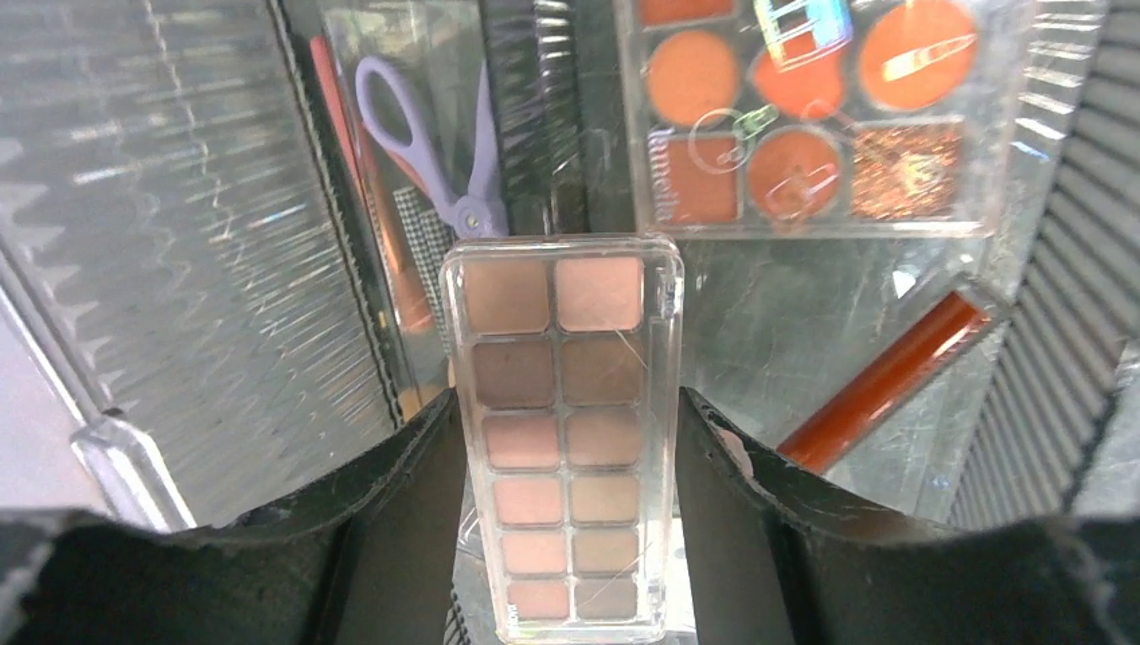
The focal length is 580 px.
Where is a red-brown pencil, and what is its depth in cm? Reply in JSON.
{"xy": [887, 383], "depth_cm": 13.2}
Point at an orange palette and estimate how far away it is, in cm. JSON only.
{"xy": [807, 121], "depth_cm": 11.4}
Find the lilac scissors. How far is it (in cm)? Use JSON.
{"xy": [425, 151], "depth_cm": 20.3}
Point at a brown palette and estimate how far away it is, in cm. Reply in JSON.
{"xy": [565, 336], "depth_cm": 13.0}
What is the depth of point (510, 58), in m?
0.178
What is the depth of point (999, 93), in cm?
10.0
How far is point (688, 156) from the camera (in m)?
0.125
